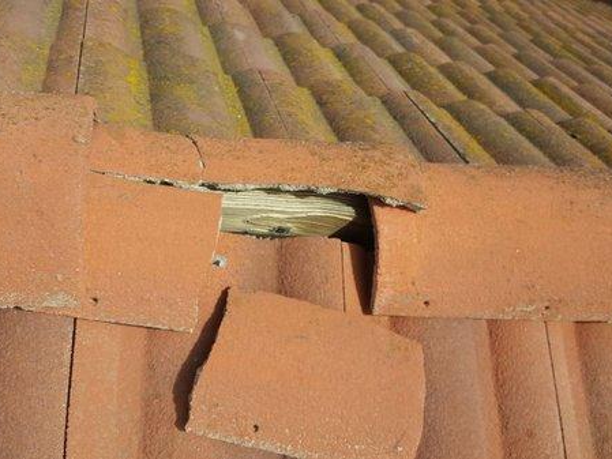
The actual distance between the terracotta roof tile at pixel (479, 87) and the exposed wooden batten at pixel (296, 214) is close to 2.5 ft.
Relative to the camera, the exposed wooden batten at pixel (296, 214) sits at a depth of 4.1 ft.
